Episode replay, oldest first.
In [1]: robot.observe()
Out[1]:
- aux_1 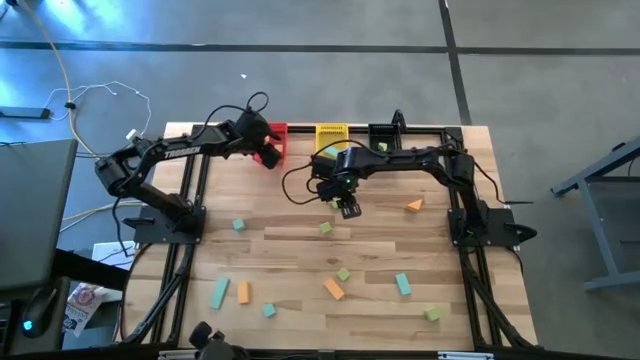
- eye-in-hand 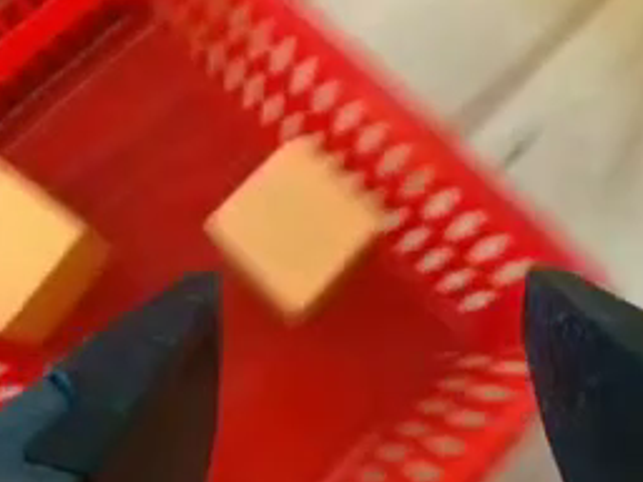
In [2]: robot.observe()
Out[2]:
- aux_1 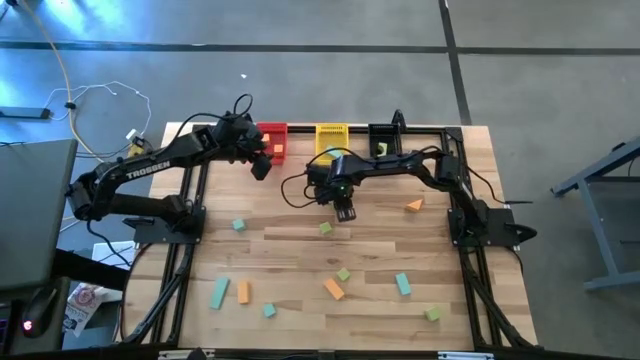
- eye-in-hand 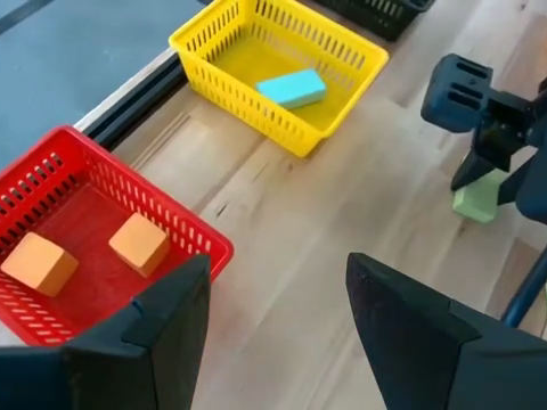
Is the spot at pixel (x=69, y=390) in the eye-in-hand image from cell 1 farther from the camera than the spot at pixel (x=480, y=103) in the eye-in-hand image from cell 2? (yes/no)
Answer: No.
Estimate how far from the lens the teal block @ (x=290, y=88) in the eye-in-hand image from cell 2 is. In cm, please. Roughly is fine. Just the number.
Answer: 34
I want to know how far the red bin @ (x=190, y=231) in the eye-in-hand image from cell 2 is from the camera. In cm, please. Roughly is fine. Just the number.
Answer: 24
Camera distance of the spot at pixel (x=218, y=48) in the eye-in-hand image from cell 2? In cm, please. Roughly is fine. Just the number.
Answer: 35
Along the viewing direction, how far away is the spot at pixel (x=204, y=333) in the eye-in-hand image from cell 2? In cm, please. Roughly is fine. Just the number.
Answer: 9
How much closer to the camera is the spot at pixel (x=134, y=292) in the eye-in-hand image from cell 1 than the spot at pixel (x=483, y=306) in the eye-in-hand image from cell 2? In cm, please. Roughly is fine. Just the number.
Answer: 8
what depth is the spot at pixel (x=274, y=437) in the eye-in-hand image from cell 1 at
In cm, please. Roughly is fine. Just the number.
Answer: 20
